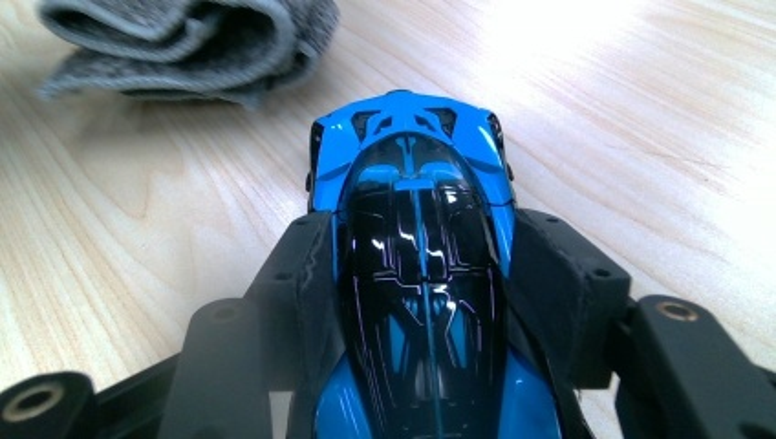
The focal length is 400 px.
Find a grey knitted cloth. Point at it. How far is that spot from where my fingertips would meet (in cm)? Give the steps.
Where the fingertips would meet: pixel (419, 242), depth ≈ 11.2 cm
Grey knitted cloth: pixel (169, 50), depth ≈ 14.8 cm
Ahead = object depth − fingertip depth = 14.8 − 11.2 = 3.6 cm
Right of the fingertips ≈ -9.1 cm
Down from the fingertips ≈ -7.0 cm
Total distance = √(ahead² + right² + down²) = √(3.6² + (-9.1)² + (-7.0)²) = 12.0 cm
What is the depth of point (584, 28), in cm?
20.3
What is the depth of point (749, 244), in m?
0.135
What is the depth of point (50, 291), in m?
0.136
